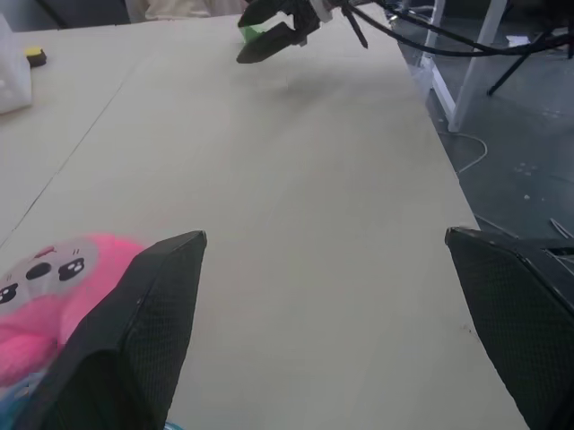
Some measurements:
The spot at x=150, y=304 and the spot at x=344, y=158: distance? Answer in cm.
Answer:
Best guess: 29 cm.
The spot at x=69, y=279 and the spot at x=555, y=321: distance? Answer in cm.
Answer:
Best guess: 21 cm.
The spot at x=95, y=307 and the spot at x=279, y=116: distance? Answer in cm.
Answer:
Best guess: 35 cm.
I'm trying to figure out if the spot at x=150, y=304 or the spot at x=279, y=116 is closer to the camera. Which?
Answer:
Going with the spot at x=150, y=304.
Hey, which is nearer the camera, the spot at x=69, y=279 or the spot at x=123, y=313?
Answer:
The spot at x=123, y=313 is closer.
